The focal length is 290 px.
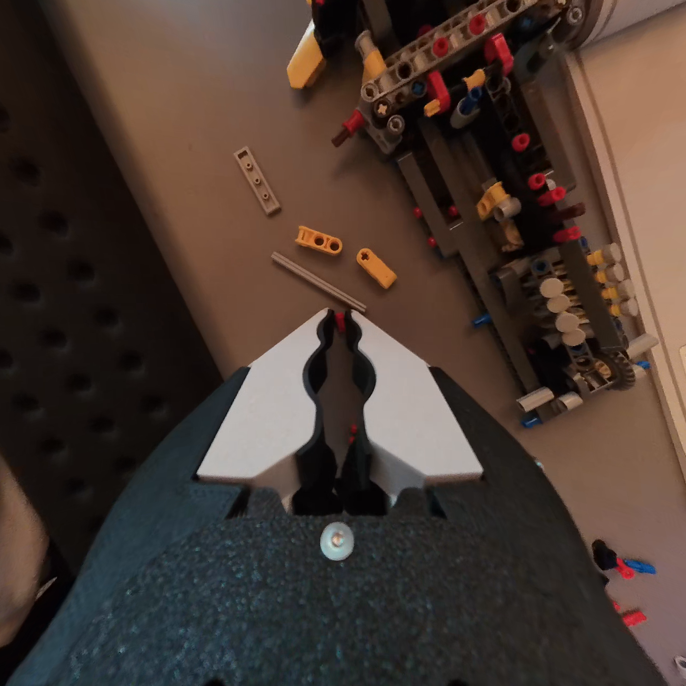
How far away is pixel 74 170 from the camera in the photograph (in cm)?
12.3

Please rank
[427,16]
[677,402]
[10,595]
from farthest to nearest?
[10,595] → [677,402] → [427,16]

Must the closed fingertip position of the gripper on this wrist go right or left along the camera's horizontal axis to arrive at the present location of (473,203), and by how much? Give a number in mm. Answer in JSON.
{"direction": "right", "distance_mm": 65}

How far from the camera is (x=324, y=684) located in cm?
3.6

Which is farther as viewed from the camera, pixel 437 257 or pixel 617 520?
pixel 617 520

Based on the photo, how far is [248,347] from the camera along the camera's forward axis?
0.509ft

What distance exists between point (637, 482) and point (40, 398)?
0.317m

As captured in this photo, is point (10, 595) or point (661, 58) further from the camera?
point (10, 595)

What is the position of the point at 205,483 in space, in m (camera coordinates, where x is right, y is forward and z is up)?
(-0.030, 0.063, -0.031)

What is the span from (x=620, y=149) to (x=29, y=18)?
0.273 meters

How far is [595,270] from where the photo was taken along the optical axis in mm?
123

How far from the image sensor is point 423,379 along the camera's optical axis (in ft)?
0.297

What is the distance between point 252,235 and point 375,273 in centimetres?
6.6

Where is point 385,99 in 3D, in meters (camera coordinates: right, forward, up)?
(0.017, 0.117, 0.099)

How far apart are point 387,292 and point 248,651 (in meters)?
0.138

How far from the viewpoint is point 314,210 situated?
0.482 ft

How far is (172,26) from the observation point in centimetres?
13.4

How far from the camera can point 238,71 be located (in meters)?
0.138

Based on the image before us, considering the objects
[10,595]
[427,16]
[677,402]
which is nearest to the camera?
[427,16]

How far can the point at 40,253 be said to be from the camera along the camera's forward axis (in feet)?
0.404

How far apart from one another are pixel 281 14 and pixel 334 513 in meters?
0.256

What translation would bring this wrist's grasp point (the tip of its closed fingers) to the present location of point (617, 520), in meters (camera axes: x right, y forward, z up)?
(0.166, 0.022, -0.122)

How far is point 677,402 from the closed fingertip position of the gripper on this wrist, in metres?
0.195

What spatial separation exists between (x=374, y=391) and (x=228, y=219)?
0.119m

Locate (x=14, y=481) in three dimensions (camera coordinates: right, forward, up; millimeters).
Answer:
(-226, 198, -95)

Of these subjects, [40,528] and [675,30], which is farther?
[40,528]

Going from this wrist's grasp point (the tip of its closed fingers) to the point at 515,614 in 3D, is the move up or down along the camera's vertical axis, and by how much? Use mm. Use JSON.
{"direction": "down", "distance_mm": 55}
